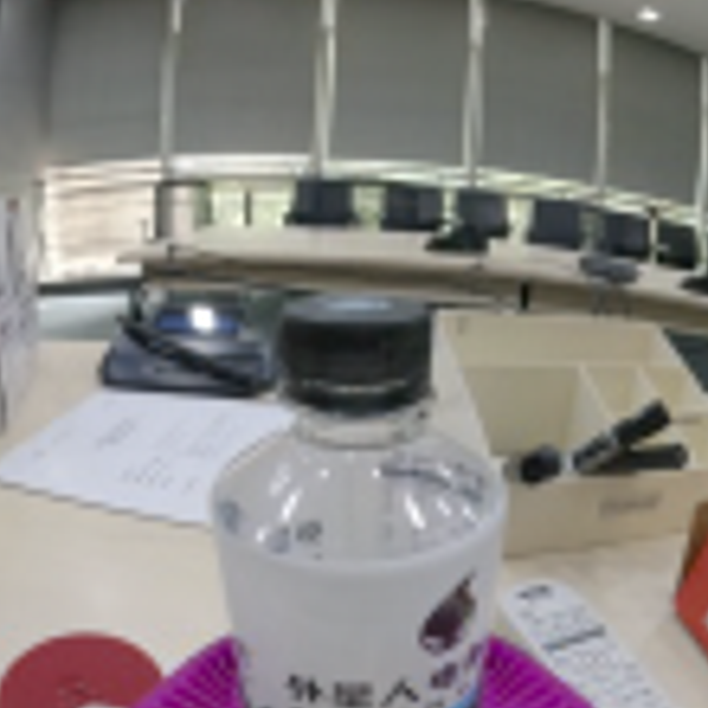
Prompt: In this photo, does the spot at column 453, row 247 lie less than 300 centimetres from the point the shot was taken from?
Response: yes

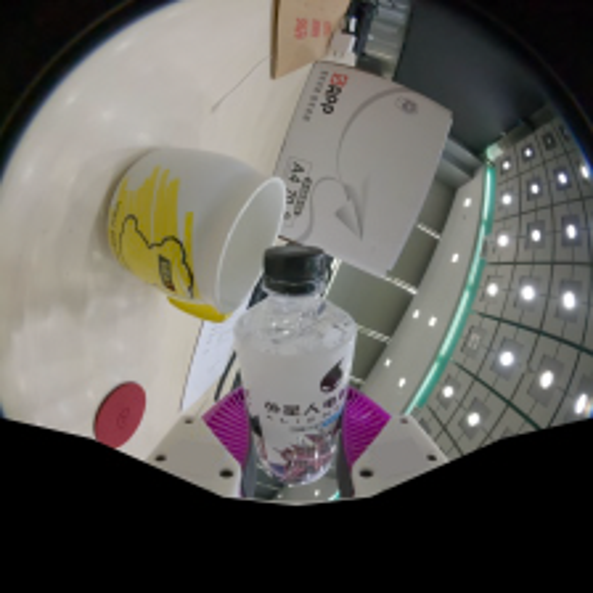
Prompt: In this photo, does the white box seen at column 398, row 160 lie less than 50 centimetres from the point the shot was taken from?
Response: yes

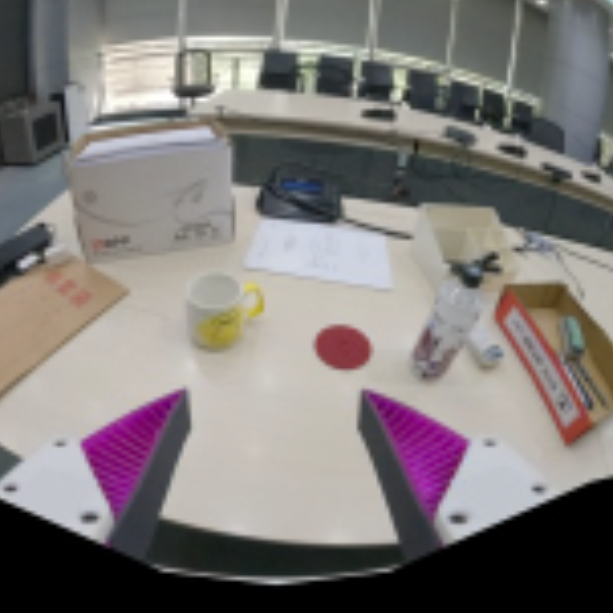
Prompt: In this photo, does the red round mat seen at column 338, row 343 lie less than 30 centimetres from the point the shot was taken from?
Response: no

